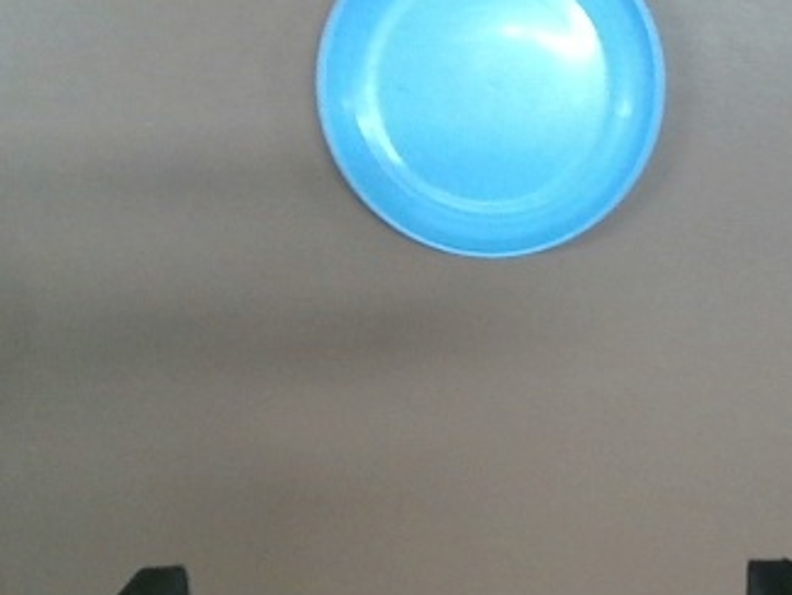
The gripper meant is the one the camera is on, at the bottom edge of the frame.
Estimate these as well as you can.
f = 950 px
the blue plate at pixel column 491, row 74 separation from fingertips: 41.9 centimetres
